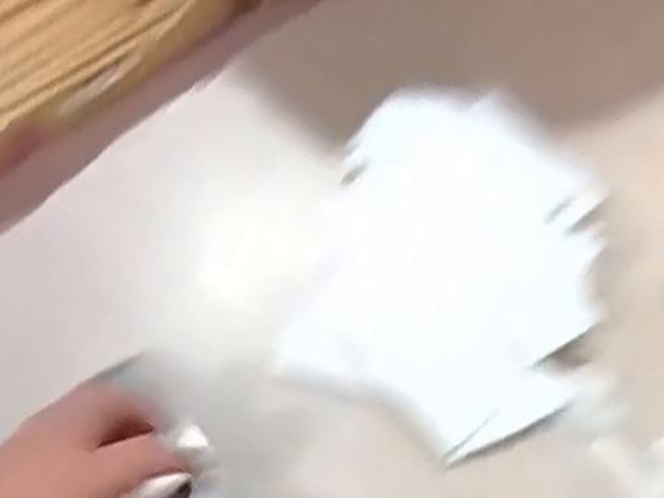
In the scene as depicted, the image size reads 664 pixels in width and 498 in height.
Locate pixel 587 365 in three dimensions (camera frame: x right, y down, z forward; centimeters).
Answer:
(13.8, 6.3, 50.5)

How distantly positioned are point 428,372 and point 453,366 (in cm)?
1.4

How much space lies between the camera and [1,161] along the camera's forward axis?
515mm

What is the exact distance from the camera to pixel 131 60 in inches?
21.18

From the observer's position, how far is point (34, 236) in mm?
540

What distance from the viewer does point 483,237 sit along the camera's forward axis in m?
0.531

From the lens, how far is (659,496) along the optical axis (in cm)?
47.7

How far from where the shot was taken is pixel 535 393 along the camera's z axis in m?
0.494

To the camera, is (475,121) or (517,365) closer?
(517,365)

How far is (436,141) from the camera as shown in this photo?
0.552 metres

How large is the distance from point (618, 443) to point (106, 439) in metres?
0.262

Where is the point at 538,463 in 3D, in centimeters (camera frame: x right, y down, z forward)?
(10.7, 11.2, 48.6)

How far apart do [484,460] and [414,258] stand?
0.388 feet

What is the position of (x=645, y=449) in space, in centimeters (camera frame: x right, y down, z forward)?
(16.4, 10.5, 49.0)

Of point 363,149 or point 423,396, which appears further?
point 363,149

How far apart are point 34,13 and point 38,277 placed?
0.510ft

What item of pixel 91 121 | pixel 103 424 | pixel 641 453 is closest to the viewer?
pixel 103 424

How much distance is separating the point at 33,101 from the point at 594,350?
13.18 inches

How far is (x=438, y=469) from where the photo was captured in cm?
48.4

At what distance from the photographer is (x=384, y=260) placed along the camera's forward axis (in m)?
0.532

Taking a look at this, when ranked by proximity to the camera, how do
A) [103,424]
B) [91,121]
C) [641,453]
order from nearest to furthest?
[103,424] < [641,453] < [91,121]

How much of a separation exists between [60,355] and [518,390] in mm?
283
